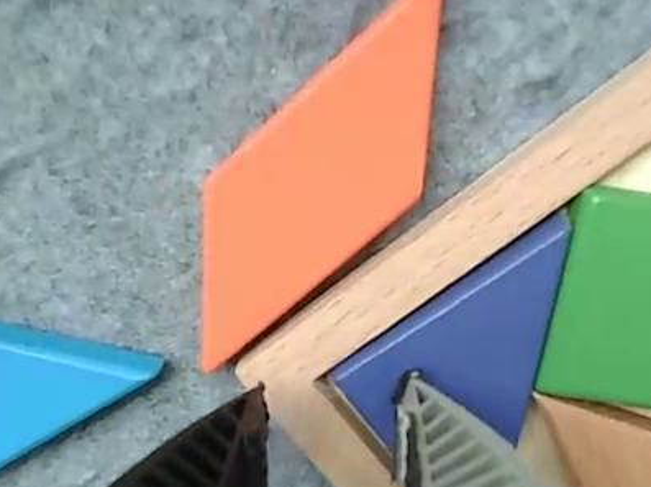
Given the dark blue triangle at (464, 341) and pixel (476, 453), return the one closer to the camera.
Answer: Checking the dark blue triangle at (464, 341) against pixel (476, 453), the one with less depth is pixel (476, 453).
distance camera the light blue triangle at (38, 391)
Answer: The depth of the light blue triangle at (38, 391) is 13.0 centimeters.
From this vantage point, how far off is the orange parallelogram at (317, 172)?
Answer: Relative to the camera, the orange parallelogram at (317, 172) sits at a depth of 11.9 centimeters.
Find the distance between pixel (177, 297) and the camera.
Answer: Pixel (177, 297) lies at roughly 13.5 centimeters from the camera.
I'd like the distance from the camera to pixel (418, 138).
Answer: Pixel (418, 138) lies at roughly 11.7 centimeters from the camera.
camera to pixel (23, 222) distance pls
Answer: Pixel (23, 222) appears at a camera distance of 13.3 centimeters.
